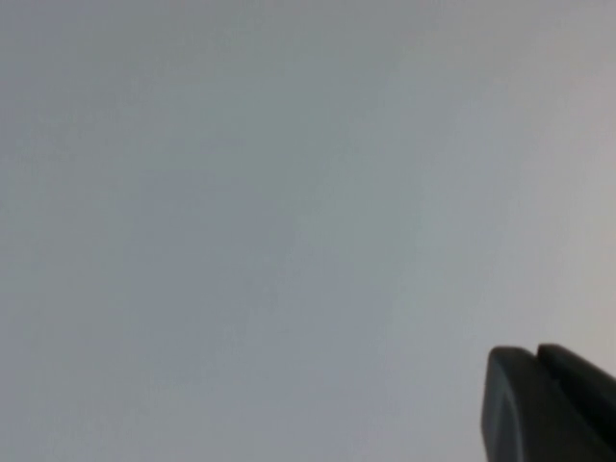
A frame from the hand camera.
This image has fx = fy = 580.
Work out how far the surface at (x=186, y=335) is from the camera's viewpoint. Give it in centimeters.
~35.1 centimeters
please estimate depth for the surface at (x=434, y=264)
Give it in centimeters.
~36.4 centimeters
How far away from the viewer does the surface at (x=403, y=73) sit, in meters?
~0.344 meters
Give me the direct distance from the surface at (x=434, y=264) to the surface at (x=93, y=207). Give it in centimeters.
~20.7 centimeters
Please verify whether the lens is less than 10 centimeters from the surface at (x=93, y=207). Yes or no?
no
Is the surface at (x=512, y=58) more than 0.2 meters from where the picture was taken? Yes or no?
yes
